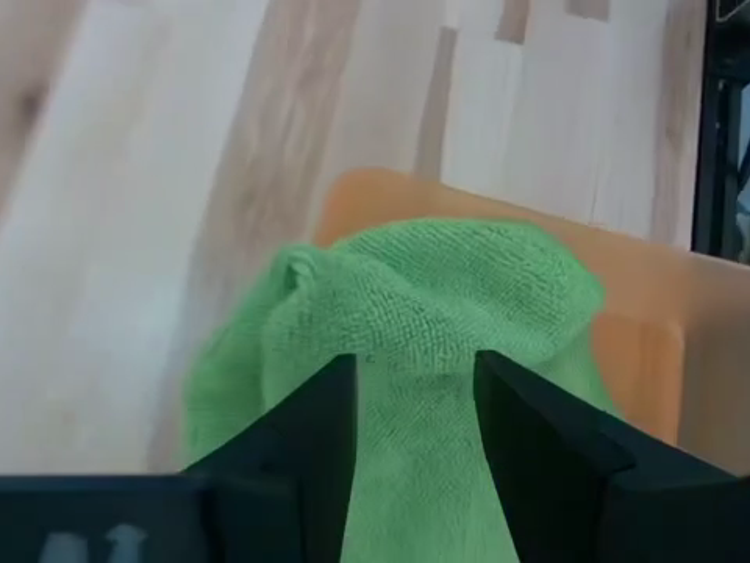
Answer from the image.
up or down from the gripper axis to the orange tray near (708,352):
down
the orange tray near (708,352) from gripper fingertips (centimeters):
18
